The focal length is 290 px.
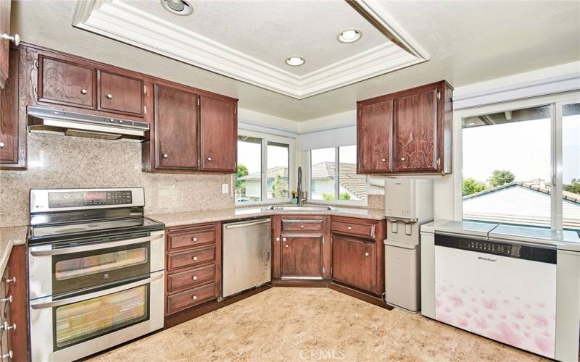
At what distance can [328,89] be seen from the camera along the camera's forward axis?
2.86 meters

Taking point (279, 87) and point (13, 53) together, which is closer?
point (13, 53)

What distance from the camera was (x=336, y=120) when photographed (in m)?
3.96

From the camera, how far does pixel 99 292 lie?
2.01 metres

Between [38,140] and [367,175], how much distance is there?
326 centimetres

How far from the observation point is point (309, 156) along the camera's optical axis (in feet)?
14.5

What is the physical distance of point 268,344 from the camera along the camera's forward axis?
213cm

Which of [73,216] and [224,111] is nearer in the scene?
[73,216]

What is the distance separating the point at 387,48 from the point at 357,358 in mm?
2283

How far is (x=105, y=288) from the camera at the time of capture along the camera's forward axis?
6.69ft

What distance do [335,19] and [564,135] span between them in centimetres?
215

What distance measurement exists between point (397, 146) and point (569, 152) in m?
1.33

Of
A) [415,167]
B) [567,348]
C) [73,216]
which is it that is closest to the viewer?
[567,348]

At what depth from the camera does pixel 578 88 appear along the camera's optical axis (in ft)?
7.30

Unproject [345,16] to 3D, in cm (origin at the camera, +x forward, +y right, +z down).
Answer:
(182, 35, -104)

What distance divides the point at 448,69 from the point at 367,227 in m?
1.60

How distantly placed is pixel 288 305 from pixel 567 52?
3.02 m

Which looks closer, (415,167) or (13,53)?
(13,53)

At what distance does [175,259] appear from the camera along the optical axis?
2.50m

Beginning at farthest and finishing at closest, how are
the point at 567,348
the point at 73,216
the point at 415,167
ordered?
the point at 415,167 → the point at 73,216 → the point at 567,348

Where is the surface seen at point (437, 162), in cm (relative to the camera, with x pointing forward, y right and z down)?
(269, 137, -17)

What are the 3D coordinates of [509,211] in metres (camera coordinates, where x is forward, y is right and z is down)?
(2.66, 2.02, 0.28)

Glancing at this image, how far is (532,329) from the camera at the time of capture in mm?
2006
